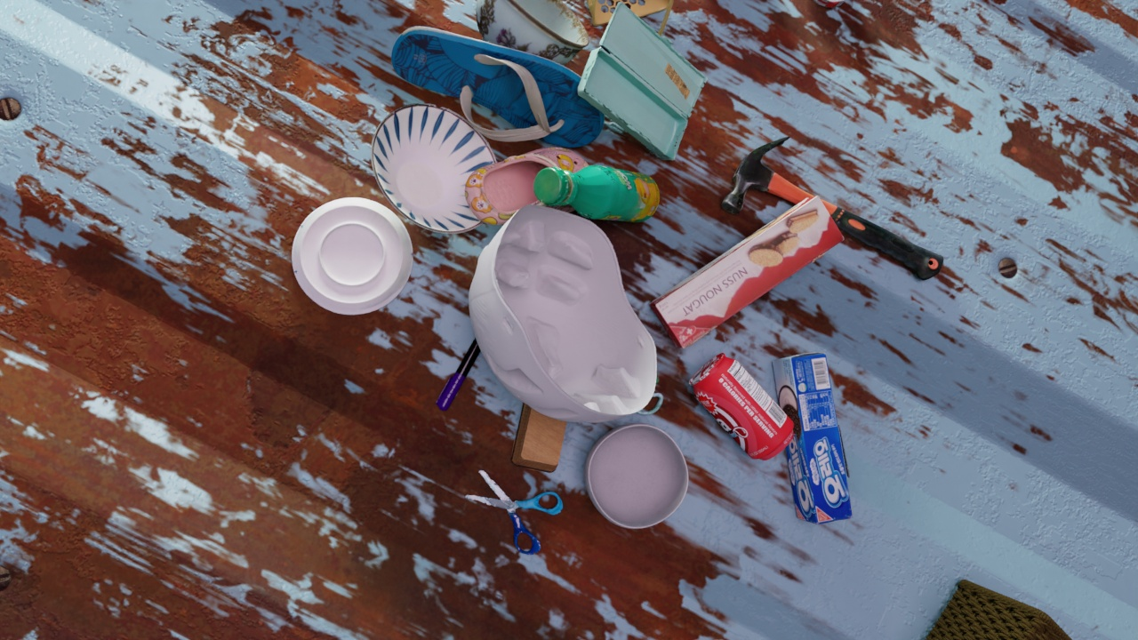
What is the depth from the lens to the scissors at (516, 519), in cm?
106.3
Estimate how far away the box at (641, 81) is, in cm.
109.8
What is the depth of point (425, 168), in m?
1.021
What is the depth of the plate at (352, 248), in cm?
107.2
